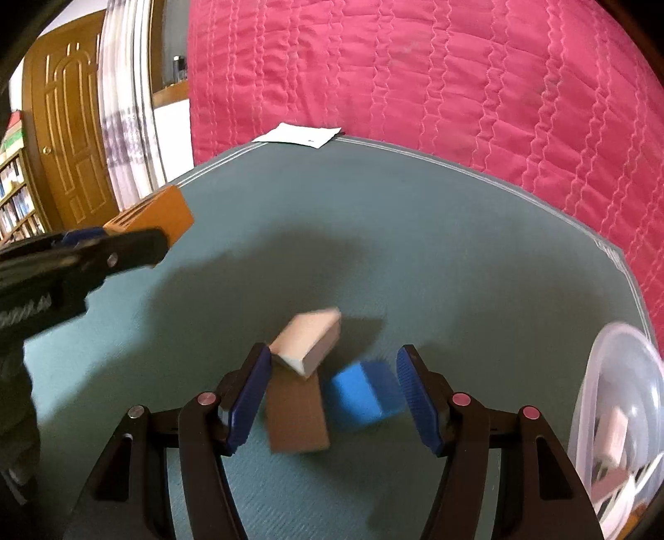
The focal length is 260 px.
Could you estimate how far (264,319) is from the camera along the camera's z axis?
161mm

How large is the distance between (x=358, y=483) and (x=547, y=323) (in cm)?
18.9

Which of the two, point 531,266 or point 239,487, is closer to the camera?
point 239,487

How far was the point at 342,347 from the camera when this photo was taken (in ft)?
0.488

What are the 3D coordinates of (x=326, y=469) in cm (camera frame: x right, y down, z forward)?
(-0.3, 9.2, 10.0)

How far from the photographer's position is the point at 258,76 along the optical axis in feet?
1.447

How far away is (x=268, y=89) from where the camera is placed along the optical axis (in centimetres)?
45.6

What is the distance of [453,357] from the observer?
0.469ft

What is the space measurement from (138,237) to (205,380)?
8.8 cm

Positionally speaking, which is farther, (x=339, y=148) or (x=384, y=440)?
(x=339, y=148)

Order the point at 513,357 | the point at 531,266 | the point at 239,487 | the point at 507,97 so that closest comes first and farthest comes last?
the point at 239,487 → the point at 513,357 → the point at 531,266 → the point at 507,97

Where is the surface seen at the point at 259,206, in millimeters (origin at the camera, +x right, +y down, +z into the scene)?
(-78, -79, 256)

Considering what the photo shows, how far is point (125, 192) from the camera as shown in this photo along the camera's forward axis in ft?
4.895

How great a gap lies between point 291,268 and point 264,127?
50.5 centimetres

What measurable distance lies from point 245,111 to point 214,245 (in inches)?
20.10

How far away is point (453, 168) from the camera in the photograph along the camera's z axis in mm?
357

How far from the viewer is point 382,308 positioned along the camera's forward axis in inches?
6.69

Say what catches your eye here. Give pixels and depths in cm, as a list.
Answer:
- brown flat block [297, 415]: 10.8 cm
- green mat [414, 232]: 22.8 cm
